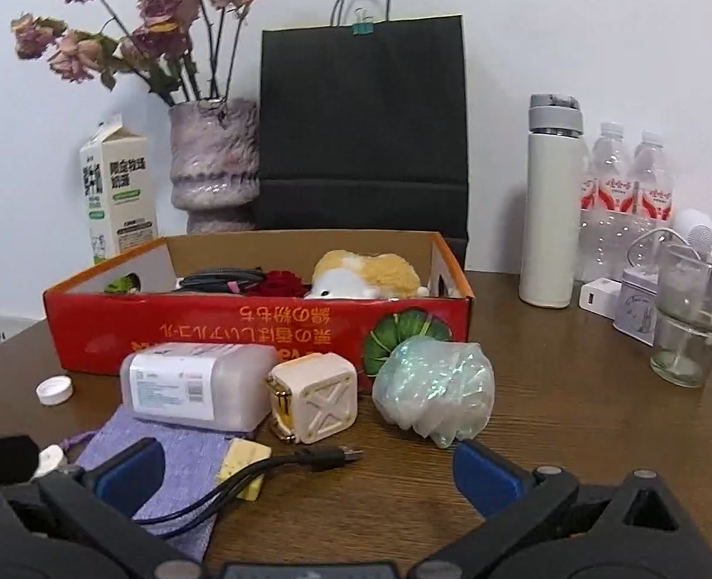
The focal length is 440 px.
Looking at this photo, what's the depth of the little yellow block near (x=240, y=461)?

208 millimeters.

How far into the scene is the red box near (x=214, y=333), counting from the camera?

288 millimeters, roughly.

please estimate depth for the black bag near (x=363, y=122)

Approximately 497 millimeters.

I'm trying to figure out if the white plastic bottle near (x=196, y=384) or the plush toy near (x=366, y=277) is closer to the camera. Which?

the white plastic bottle

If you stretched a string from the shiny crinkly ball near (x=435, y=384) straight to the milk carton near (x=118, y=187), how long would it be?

About 464 millimeters, straight-line.

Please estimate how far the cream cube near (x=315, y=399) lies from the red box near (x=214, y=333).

Around 93 millimeters.

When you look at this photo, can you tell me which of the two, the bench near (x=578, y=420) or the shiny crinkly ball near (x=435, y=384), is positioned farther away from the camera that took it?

The bench is the more distant one.

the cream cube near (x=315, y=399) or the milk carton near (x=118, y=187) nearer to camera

The cream cube is the nearer one.

